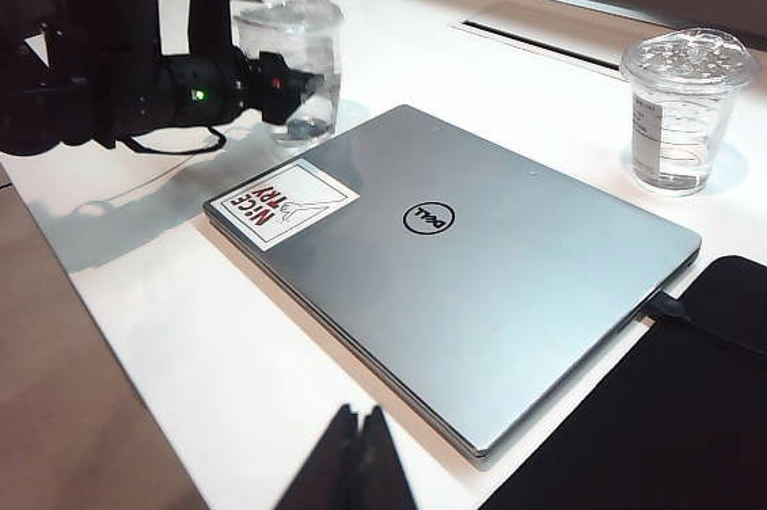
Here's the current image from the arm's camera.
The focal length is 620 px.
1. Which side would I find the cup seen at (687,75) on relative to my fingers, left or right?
From what I can see, right.
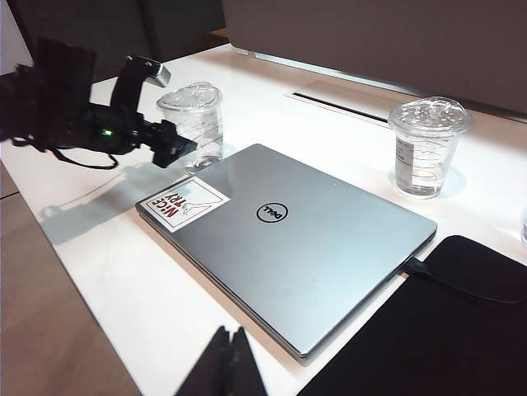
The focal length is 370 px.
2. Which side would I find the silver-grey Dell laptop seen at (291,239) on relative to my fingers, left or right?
From what I can see, right.
